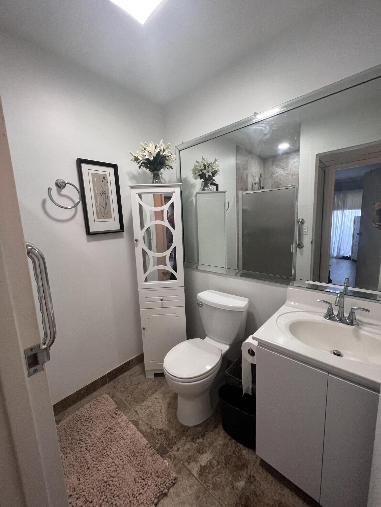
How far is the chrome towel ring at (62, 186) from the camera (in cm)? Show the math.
Endpoints: (47, 194), (80, 194)
Actual size ≈ 22.5 cm
Apparent size = 80 − 47 = 33 px
Focal length ≈ 190 px
Distance from the camera = focal length × actual size / apparent size = 190 × 22.5 / 33 = 129.5 cm
